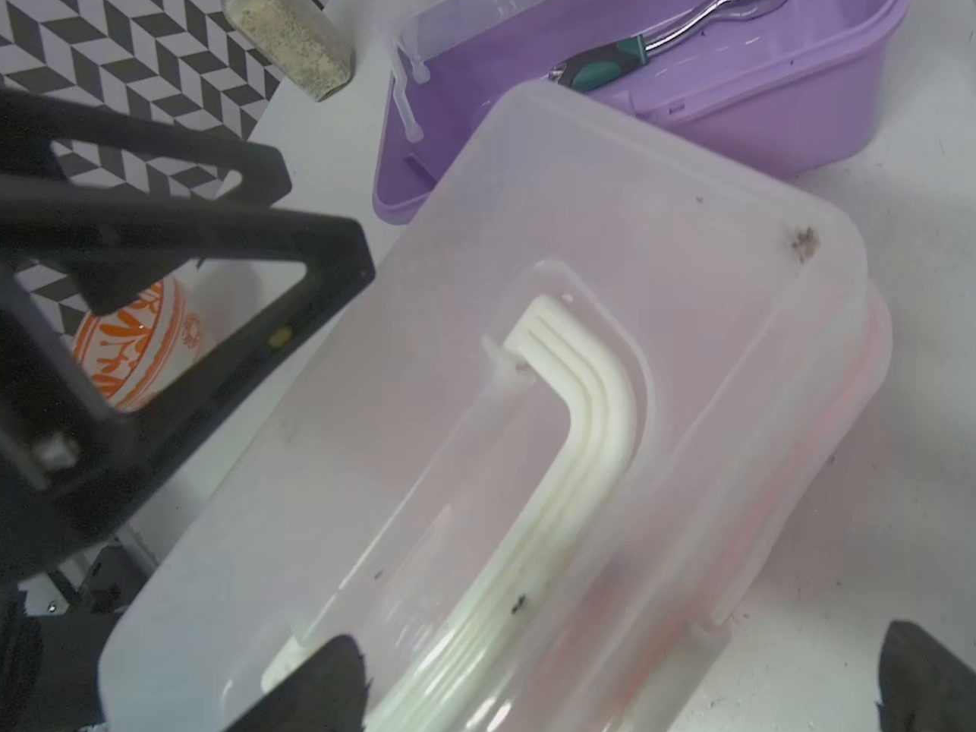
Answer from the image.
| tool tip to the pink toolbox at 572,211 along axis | 0.090 metres |
